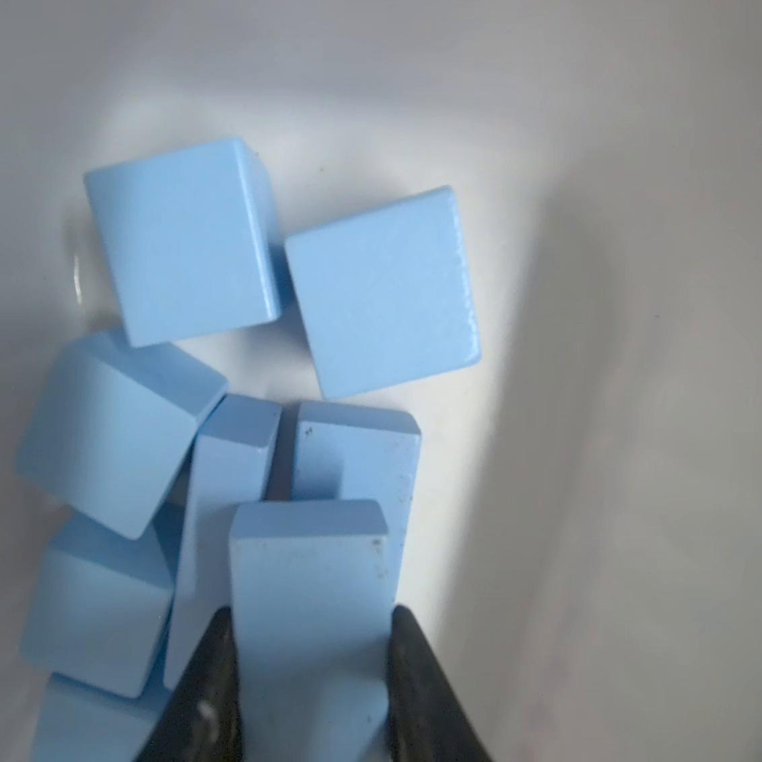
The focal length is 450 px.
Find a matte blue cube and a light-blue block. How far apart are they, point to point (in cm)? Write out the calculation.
Matte blue cube: pixel (186, 216), depth ≈ 7.9 cm
Light-blue block: pixel (379, 266), depth ≈ 7.9 cm
Offset in the image plane ≈ 3.5 cm
Depth offset = 7.9 − 7.9 = 0.0 cm
Straight-line distance = √(offset in the image plane² + depth offset²) = √(3.5² + 0.0²) = 3.5 cm
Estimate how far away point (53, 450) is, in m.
0.090
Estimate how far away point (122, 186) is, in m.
0.079
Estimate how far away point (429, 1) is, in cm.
9.6
